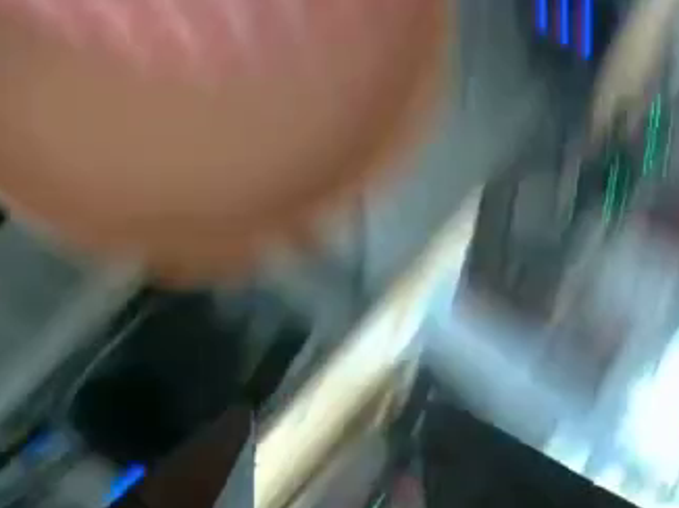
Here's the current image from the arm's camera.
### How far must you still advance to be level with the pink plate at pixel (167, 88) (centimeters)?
Looks like 15.3 centimeters.

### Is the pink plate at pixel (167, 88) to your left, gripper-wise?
Yes.

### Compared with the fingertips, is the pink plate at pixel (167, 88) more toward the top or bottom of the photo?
The pink plate at pixel (167, 88) is nearer the top of the photo than the fingertips.

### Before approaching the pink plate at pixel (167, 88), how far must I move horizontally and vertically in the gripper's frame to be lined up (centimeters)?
You'd move 5.4 centimeters left and 4.7 centimeters up.

